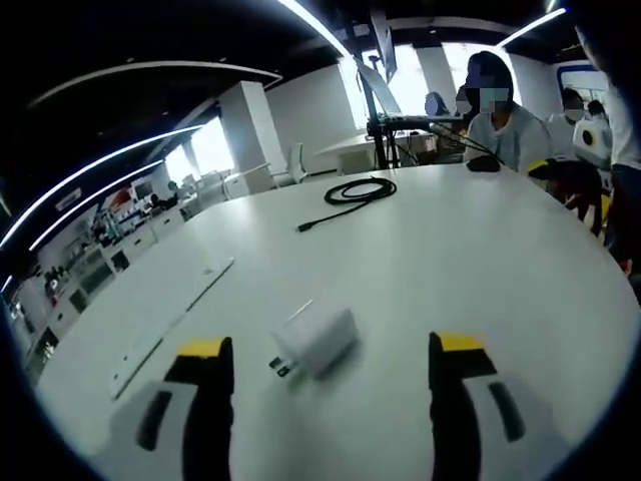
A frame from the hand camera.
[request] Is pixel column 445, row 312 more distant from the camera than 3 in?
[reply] Yes.
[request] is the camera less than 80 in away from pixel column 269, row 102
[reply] No.
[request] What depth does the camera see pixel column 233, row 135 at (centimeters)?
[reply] Around 371.4 cm.
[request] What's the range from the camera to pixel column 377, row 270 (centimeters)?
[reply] Around 21.5 cm.
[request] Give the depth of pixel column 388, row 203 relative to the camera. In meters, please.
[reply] Around 0.363 m.
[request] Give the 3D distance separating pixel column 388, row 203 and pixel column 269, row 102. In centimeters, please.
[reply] Around 527.2 cm.
